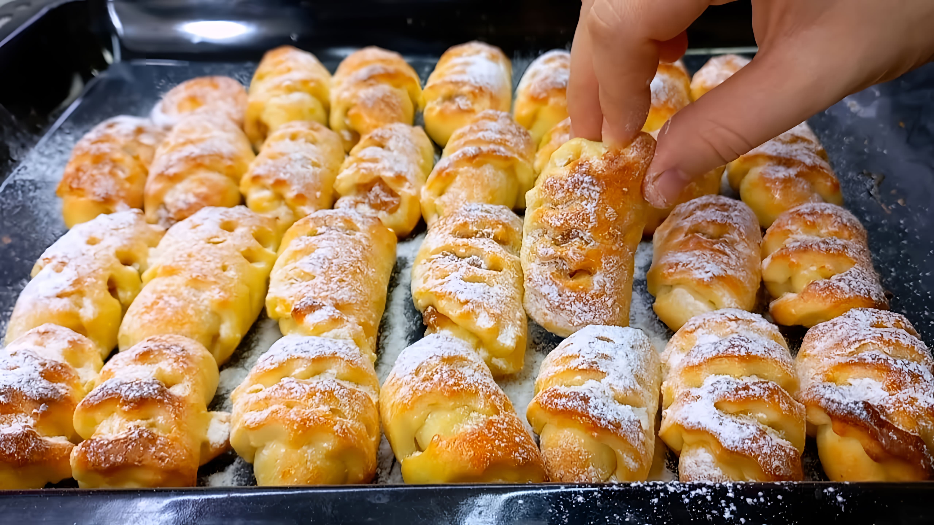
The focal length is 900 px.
Input: Point (455, 191) vs point (260, 442): is the first one nearer the camera? (Y/N)
Output: N.
Input: What distance is the baked pastry roll at (584, 234) from the camera at (centimeters)? Reply in plain English.
Output: Seen from the camera, the baked pastry roll at (584, 234) lies at a depth of 34.8 cm.
Input: camera to point (822, 13) distance pls
(in centimeters) Reply in plain English.
Output: Measured from the camera, point (822, 13) is 27.6 cm away.
Input: Is point (781, 369) in excess of 20 cm from the lens? (Y/N)
Output: Y.
